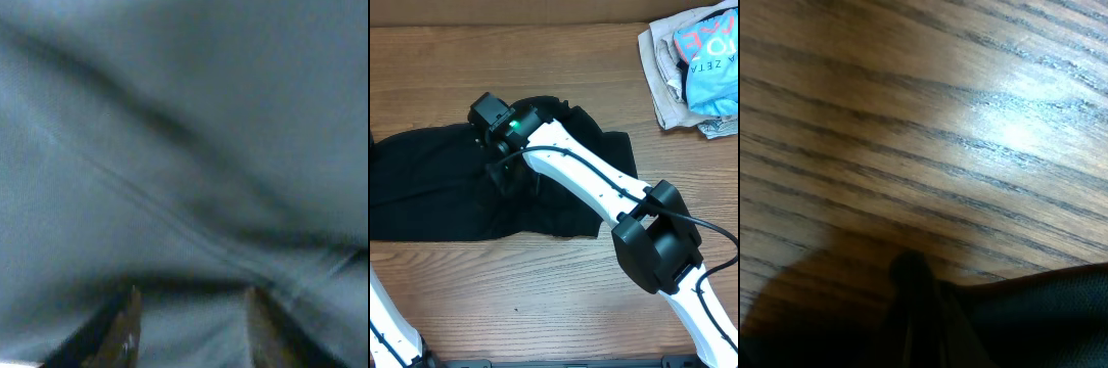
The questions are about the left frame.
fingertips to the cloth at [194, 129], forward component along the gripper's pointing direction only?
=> Roughly 5.0 cm ahead of the tips.
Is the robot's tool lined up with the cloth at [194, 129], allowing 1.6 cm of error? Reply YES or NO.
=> NO.
